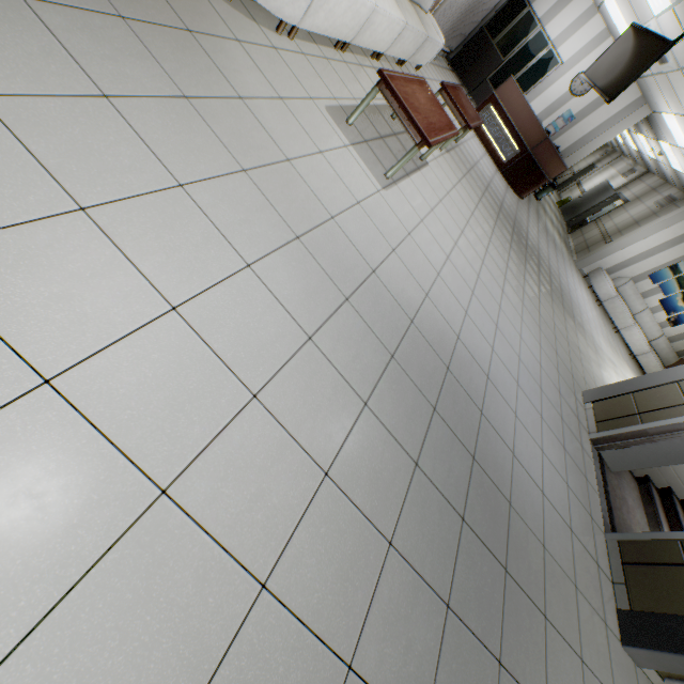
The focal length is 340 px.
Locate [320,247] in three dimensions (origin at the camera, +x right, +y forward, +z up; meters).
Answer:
(-0.15, 2.29, 0.63)

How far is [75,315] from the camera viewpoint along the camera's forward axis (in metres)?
1.18

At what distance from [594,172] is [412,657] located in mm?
25384

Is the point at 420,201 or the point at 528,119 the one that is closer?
the point at 420,201

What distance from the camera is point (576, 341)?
6.83m

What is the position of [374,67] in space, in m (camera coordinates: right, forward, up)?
(0.47, 4.89, 3.92)

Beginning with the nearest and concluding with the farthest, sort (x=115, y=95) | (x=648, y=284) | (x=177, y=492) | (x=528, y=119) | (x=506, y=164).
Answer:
(x=177, y=492)
(x=115, y=95)
(x=528, y=119)
(x=506, y=164)
(x=648, y=284)

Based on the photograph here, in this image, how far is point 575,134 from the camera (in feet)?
33.7

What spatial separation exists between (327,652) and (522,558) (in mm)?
1794

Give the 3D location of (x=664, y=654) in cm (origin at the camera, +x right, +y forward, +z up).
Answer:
(258, 274, -250)

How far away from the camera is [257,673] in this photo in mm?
1119

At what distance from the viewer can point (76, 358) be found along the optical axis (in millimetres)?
1130

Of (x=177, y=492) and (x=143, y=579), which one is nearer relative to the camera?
(x=143, y=579)

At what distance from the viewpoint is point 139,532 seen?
1.06 m

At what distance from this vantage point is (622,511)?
443 centimetres

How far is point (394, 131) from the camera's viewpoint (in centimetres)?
434

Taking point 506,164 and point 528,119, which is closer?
point 528,119

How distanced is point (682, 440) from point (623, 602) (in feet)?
7.35

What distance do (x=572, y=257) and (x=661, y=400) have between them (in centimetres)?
976

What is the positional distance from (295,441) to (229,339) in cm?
56

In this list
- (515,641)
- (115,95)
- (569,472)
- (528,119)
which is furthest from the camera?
(528,119)

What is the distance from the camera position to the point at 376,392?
2.09m

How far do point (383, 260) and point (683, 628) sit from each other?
152 inches
